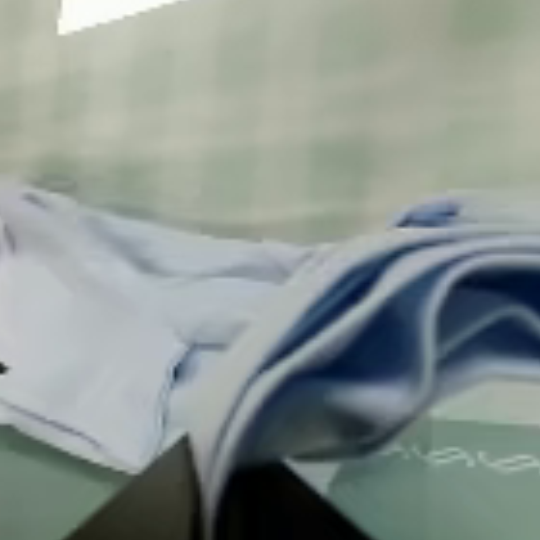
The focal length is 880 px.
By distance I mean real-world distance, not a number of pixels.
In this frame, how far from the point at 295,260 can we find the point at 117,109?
19.2cm

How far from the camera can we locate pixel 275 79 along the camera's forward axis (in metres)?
0.531

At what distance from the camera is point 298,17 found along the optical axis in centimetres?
52.9

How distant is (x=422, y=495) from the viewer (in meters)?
0.431

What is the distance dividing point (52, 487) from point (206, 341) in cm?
15.8

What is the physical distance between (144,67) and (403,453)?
0.314 meters

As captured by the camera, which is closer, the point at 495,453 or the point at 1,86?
the point at 495,453

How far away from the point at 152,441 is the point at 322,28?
0.863 feet

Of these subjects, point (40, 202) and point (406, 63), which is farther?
point (40, 202)

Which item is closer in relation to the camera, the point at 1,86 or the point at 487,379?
the point at 487,379

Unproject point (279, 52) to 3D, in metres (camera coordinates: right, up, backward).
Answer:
(0.005, 0.130, -0.533)

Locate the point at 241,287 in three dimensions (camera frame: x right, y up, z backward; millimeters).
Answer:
(-17, -10, -514)

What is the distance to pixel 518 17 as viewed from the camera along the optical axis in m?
0.451

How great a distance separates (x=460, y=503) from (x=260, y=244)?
18.2cm

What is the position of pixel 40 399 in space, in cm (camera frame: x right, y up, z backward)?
(-15.5, -8.7, -58.6)

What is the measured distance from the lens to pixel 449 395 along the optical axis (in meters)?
0.435

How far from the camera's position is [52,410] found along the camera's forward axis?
1.900 feet

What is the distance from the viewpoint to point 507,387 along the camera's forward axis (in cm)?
42.0

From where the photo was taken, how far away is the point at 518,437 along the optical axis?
16.24 inches

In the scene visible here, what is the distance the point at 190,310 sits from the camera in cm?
52.8

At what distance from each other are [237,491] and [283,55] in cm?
40.5
